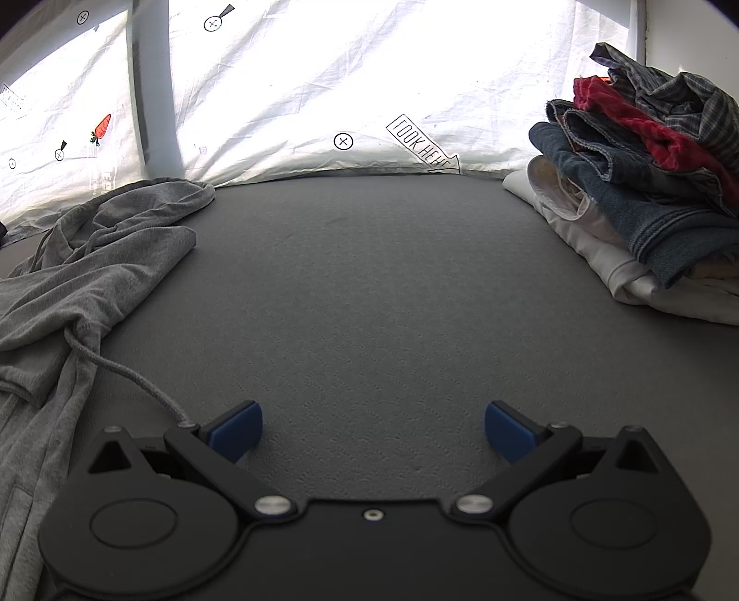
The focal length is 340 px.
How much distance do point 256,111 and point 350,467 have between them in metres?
0.51

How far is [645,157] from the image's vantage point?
0.20m

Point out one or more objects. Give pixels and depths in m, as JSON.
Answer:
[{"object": "dark grey mat", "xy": [393, 301], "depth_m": 0.230}]

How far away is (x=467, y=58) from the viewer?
15.75 inches

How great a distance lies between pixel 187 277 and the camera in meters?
0.26

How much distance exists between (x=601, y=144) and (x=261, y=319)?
308 mm

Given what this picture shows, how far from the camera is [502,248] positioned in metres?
0.30

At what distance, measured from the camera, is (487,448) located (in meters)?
0.14

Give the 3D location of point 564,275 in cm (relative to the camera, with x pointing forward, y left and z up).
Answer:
(26.3, -16.1, 3.8)

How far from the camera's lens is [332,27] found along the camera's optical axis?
1.148ft

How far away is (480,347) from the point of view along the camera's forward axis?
193 mm

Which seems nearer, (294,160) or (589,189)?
(589,189)

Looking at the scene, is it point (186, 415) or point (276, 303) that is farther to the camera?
point (276, 303)

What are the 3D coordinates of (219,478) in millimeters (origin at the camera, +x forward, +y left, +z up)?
(62, 33, -33)

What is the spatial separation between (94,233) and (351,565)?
396mm

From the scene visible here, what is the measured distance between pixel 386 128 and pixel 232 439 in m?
0.51

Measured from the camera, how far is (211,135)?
0.44 m

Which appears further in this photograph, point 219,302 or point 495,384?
point 219,302
